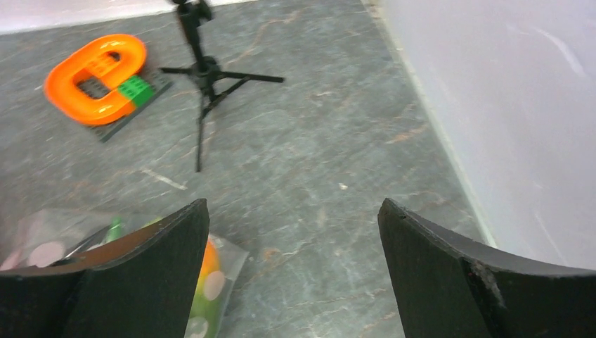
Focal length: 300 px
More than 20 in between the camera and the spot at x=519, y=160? No
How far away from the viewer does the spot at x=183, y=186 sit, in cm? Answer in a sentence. The distance between the lens and the spot at x=183, y=186 is 38.5 cm.
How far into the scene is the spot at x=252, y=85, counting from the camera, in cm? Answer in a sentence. The spot at x=252, y=85 lies at roughly 45.6 cm from the camera.
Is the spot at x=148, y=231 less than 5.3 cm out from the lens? No
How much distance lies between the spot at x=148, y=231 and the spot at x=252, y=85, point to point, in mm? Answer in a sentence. Going straight from the spot at x=148, y=231 to the spot at x=252, y=85 covers 386 mm.
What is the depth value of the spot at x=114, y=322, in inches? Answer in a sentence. Looking through the camera, the spot at x=114, y=322 is about 2.8 in away.
